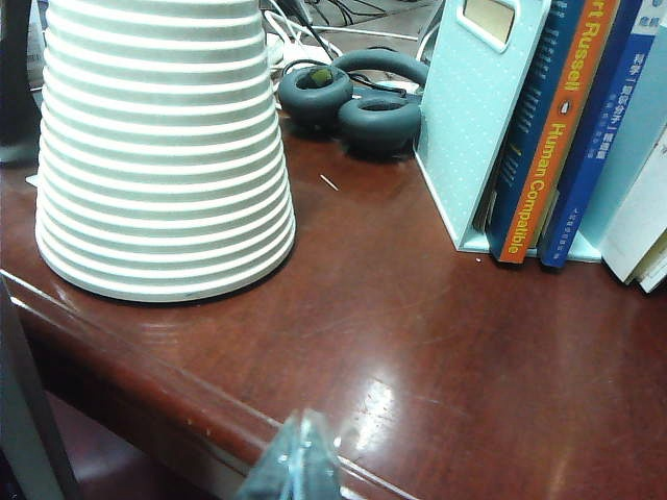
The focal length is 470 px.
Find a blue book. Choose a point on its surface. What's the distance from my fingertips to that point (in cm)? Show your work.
Where the fingertips would meet: pixel (296, 440), depth ≈ 9.5 cm
Blue book: pixel (636, 26), depth ≈ 26.1 cm
Ahead = object depth - fingertip depth = 26.1 - 9.5 = 16.6 cm
Right of the fingertips ≈ 17.1 cm
Down from the fingertips ≈ -16.2 cm
Total distance = √(ahead² + right² + down²) = √(16.6² + 17.1² + (-16.2)²) = 28.8 cm
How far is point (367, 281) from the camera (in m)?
0.312
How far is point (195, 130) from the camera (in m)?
0.243
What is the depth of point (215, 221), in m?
0.266
